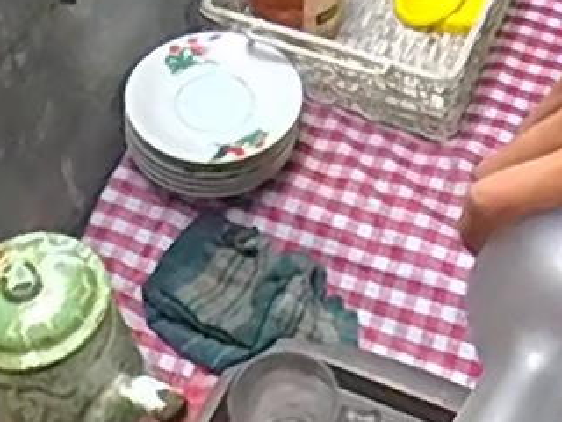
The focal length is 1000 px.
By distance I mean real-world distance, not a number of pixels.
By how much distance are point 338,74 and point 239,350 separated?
285 mm

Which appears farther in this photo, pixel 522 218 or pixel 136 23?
pixel 136 23

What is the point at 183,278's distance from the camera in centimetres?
84.4

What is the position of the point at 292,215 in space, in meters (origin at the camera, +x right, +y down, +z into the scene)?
(0.010, 0.004, 0.894)

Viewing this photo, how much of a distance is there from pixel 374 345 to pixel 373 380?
1.60 inches

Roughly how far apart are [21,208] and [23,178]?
24mm

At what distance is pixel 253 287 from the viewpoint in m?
0.853

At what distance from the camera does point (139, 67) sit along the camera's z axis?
0.899 metres

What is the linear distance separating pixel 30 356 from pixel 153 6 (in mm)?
383

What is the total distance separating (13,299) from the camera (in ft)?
2.076

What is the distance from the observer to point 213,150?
0.842 meters

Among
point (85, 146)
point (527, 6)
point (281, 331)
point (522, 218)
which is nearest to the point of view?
point (522, 218)

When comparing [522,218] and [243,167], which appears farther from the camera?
[243,167]

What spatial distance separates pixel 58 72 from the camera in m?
0.798

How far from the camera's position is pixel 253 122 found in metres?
0.856

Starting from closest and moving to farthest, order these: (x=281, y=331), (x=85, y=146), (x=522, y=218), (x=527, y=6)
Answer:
(x=522, y=218)
(x=281, y=331)
(x=85, y=146)
(x=527, y=6)

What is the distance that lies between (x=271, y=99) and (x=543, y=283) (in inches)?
22.42

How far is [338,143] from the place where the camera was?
3.057 feet

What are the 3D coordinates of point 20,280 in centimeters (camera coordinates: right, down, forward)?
(-15.9, 4.2, 63.3)

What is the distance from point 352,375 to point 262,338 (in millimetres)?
77

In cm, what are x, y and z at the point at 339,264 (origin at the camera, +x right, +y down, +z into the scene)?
(5.1, 4.6, 87.5)

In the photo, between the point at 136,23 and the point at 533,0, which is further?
the point at 533,0

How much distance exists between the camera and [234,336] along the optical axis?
2.678 feet
